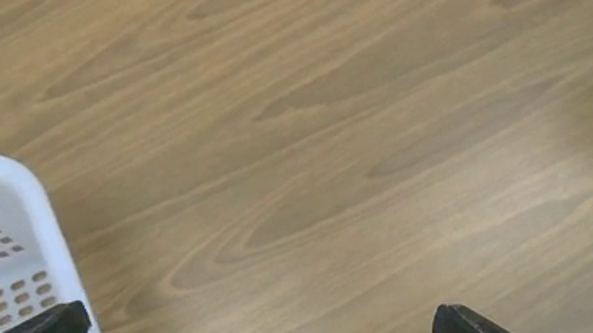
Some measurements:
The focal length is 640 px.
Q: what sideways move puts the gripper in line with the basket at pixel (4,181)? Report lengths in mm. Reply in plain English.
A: I'd say 143 mm to the left.
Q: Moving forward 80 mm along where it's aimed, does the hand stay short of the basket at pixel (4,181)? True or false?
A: True.
